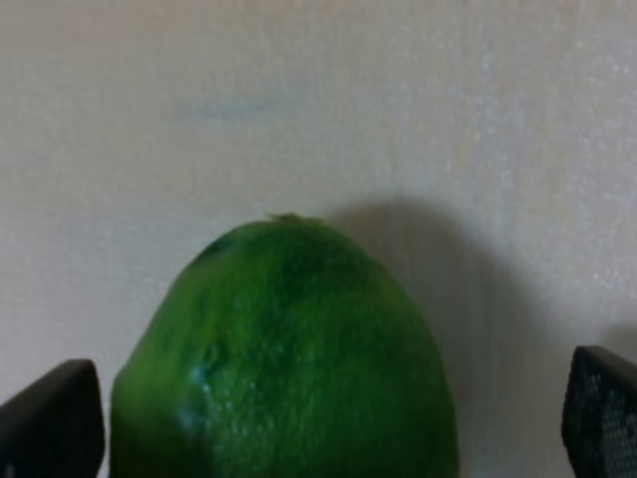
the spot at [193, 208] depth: 0.141 m
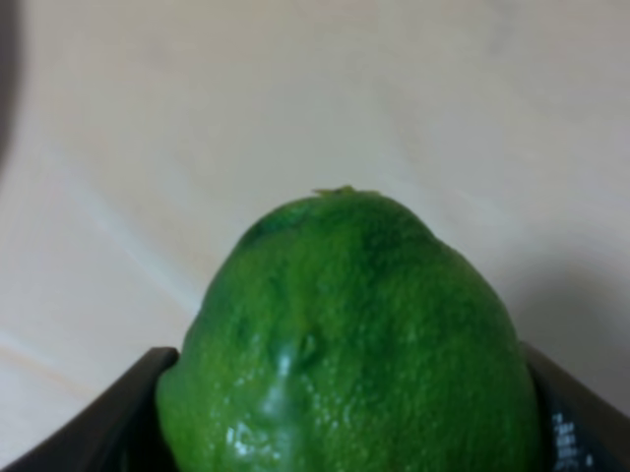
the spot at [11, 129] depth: 0.261 m
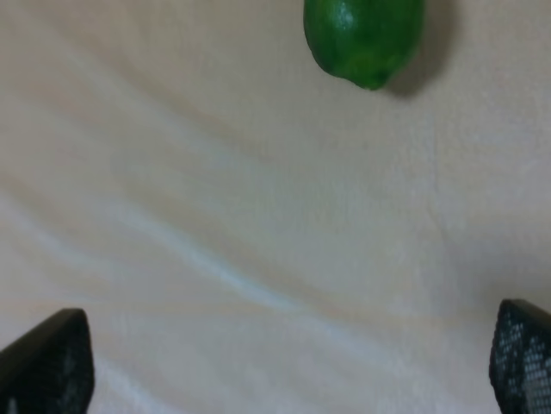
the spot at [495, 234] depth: 0.322 m
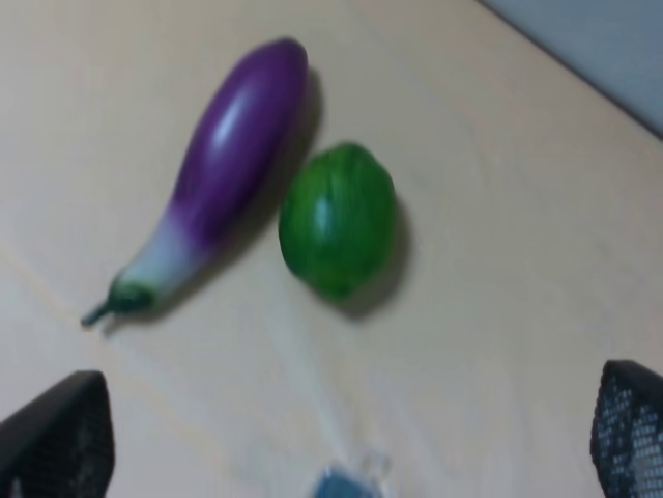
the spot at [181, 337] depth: 0.370 m
